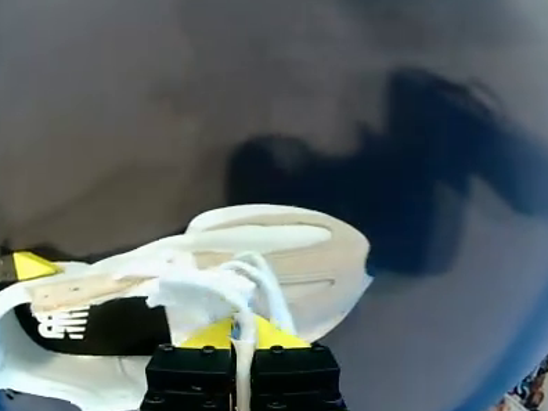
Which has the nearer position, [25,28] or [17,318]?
[17,318]

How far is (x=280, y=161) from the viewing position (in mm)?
214

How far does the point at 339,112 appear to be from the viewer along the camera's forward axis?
218mm

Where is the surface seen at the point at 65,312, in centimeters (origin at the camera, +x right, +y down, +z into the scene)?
(-14.8, 7.7, 16.0)

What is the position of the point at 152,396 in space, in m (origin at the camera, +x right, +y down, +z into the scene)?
(-0.034, 0.056, 0.066)

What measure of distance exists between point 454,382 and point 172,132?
0.402 metres

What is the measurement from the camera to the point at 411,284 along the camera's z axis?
0.234 m

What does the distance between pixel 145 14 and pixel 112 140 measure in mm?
116

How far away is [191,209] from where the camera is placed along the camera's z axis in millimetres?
208

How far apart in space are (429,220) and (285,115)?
15.4 cm

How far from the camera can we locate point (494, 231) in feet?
0.805

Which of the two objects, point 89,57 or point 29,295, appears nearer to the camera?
point 29,295

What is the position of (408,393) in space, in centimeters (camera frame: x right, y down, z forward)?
(15.3, 20.1, 24.4)

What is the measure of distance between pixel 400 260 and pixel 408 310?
51mm

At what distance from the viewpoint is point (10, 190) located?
0.609 ft

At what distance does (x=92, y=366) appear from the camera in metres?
0.160

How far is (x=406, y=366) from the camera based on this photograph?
0.789 ft

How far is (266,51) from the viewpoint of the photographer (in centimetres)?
20.8

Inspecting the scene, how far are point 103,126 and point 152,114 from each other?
0.043 m

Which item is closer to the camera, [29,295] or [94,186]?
[29,295]

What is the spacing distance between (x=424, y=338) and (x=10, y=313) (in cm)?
36.8
